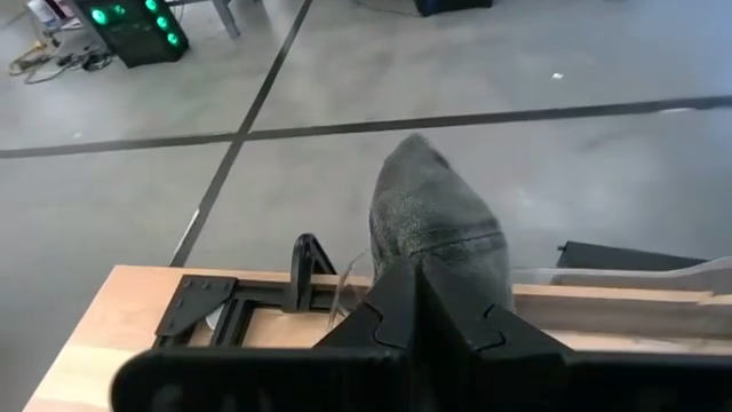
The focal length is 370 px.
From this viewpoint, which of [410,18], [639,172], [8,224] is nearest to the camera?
[639,172]

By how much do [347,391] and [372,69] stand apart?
2.313 meters

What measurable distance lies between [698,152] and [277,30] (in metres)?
2.656

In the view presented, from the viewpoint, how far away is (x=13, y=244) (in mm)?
1877

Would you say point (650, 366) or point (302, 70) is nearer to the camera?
point (650, 366)

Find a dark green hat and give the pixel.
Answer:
[435,223]

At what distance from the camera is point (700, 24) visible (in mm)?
1873

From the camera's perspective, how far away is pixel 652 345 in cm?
25.4

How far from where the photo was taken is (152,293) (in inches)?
14.60

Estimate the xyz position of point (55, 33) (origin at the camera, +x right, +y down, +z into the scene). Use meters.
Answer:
(-3.129, -1.753, 3.655)

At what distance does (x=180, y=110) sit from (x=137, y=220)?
88.8 cm

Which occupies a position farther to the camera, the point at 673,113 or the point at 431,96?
the point at 431,96

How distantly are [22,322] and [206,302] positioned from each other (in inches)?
72.27

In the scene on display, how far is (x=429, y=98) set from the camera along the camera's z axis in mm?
1911

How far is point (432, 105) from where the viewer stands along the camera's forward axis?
1873 millimetres

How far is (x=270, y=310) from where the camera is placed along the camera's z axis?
32.8cm

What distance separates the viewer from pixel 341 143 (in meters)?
1.836

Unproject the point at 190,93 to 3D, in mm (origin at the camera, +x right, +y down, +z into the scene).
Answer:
(-1207, -785, 2482)
